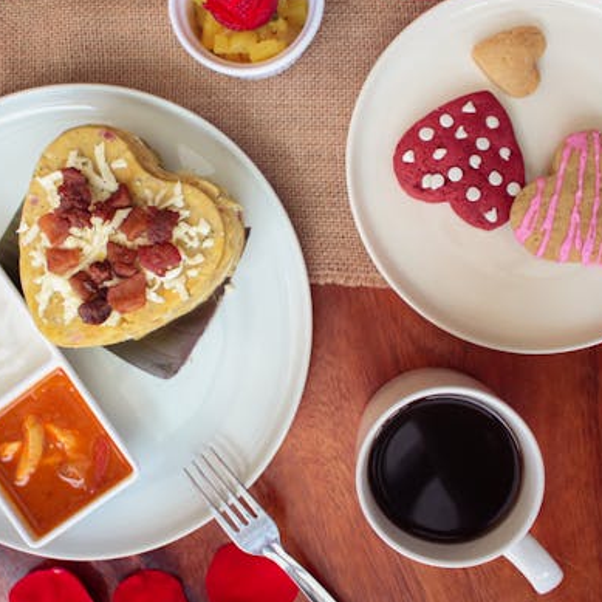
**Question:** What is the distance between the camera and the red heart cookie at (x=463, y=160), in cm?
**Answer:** 63.7 centimetres, roughly.

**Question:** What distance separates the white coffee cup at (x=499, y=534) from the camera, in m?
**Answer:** The camera is 0.619 metres from the white coffee cup at (x=499, y=534).

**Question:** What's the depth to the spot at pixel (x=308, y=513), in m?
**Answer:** Approximately 0.678 metres.

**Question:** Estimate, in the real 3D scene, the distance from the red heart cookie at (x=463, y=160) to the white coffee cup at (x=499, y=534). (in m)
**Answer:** About 0.186 metres apart.

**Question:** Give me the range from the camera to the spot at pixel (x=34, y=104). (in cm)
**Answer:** Around 66.0 centimetres.

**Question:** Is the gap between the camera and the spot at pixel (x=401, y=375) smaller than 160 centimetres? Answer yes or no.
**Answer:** yes

